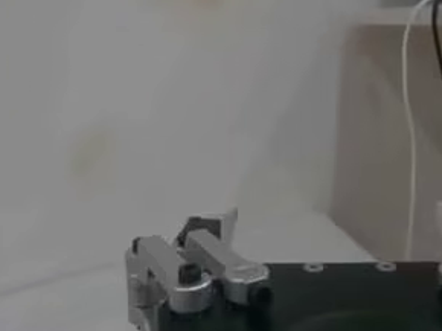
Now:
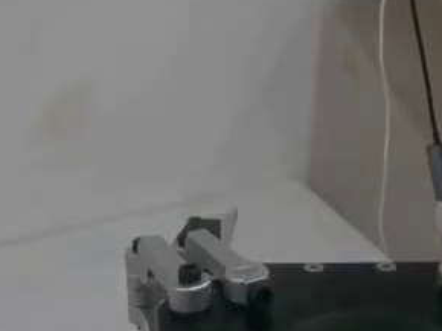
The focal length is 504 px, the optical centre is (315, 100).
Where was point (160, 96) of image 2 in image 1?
[183, 132]
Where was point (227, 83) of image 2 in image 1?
[249, 116]
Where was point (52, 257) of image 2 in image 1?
[78, 298]
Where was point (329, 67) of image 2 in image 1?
[351, 97]
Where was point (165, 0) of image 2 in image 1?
[186, 37]
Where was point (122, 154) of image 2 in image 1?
[146, 191]
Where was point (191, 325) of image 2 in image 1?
on the gripper
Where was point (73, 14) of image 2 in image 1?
[96, 54]
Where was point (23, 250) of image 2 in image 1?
[50, 291]
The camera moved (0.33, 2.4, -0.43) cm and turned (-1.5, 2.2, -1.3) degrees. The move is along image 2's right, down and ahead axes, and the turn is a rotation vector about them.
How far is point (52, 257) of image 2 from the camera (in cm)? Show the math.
In image 1: (78, 298)
Lens distortion: small
Without the rotation = (78, 298) rotated by (1.5, -2.2, 1.3) degrees = (52, 281)
Shift in y = 281 − 257 = 24 px
Pixels from centre = 281 − 100 = 181 px
Depth = (focal length × move down − pixels from centre × move ahead) ÷ shift = (504 × 2.4 − 181 × (-0.43)) ÷ 24 = (1209.6 − (-77.83)) ÷ 24 = 1287.43 ÷ 24 = 53.6 cm
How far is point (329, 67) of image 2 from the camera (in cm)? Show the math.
In image 1: (351, 97)
Lens distortion: small
Without the rotation = (351, 97) rotated by (1.5, -2.2, 1.3) degrees = (332, 84)
Shift in y = 84 − 67 = 17 px
Pixels from centre = 84 − 100 = -16 px
Depth = (focal length × move down − pixels from centre × move ahead) ÷ shift = (504 × 2.4 − (-16) × (-0.43)) ÷ 17 = (1209.6 − 6.88) ÷ 17 = 1202.72 ÷ 17 = 70.7 cm
